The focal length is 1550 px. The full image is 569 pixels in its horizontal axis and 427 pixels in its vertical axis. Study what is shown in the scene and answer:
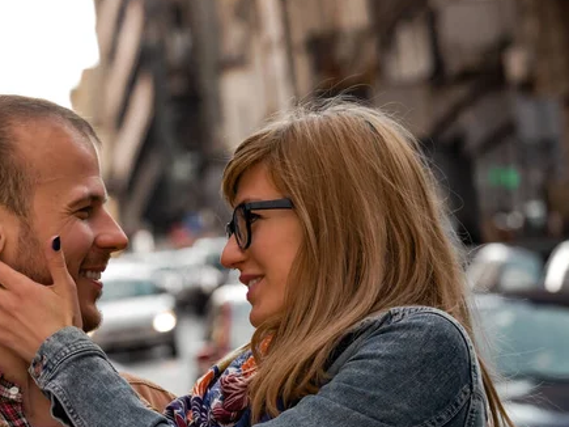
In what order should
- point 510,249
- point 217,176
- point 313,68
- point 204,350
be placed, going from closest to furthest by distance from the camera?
point 204,350 < point 510,249 < point 313,68 < point 217,176

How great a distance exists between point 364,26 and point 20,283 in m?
43.8

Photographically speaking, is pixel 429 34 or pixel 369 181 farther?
pixel 429 34

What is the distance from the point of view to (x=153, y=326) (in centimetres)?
2552

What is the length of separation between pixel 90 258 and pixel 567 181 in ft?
90.9

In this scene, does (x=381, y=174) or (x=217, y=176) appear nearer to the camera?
(x=381, y=174)

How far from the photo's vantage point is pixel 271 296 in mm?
3185

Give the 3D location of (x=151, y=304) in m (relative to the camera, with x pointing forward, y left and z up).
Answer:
(26.10, 2.24, -1.53)

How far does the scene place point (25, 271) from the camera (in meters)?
3.29

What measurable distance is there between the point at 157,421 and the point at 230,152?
0.67 meters

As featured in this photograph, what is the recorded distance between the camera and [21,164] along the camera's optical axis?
10.9 feet

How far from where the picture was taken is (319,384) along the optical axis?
2.98 m

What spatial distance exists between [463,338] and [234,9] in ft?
253

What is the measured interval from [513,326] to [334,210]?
785 centimetres

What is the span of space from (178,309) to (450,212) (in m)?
42.0

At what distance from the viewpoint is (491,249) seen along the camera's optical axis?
22.4m

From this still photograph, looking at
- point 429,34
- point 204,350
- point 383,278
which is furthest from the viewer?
point 429,34

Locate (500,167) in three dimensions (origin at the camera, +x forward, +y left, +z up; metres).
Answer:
(36.61, -5.08, 1.09)

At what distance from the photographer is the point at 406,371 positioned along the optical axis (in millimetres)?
2833

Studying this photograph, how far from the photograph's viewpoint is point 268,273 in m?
3.18

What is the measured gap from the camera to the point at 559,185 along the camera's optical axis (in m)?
31.1

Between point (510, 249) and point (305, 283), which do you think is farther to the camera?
point (510, 249)

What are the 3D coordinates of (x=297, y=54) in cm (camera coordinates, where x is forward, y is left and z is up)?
(5710, -48, 583)
